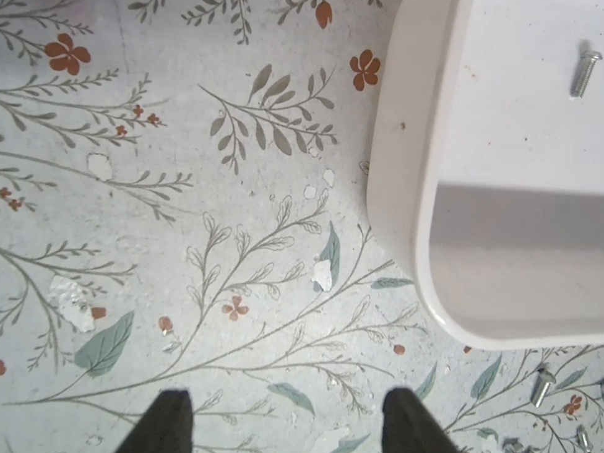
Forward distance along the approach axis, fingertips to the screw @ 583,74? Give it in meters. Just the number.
0.158
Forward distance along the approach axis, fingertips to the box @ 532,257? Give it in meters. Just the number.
0.135
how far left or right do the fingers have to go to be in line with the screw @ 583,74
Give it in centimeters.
15.2 to the right
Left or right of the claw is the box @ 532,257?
right
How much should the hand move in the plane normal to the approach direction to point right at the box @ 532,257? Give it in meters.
0.137 to the right / 0.061 down
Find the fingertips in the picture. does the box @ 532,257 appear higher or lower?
higher
